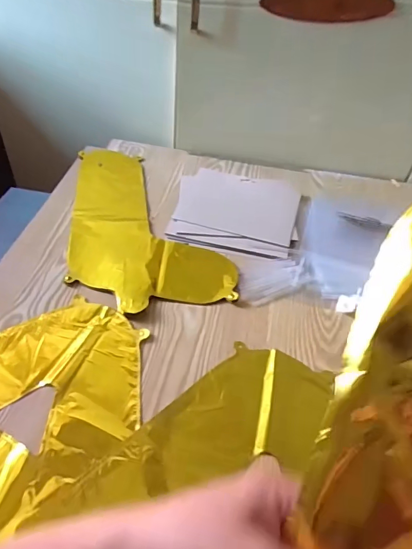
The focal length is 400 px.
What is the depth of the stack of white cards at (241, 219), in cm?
67.5
